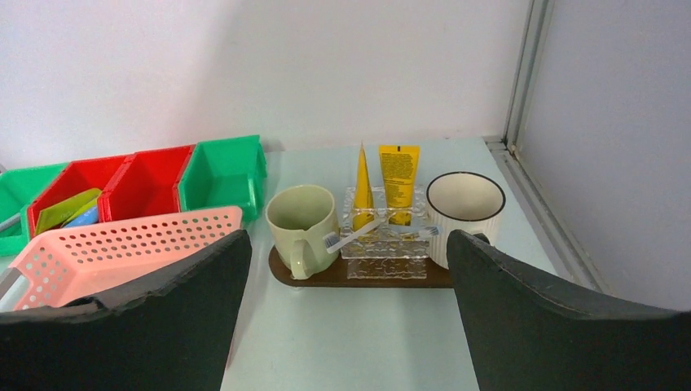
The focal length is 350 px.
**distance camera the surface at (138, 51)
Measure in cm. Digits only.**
66.6

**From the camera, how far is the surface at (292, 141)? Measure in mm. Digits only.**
787

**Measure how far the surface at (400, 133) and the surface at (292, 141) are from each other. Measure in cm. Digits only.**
24.2

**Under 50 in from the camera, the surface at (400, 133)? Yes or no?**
yes

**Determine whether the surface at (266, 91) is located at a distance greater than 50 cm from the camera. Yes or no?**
yes

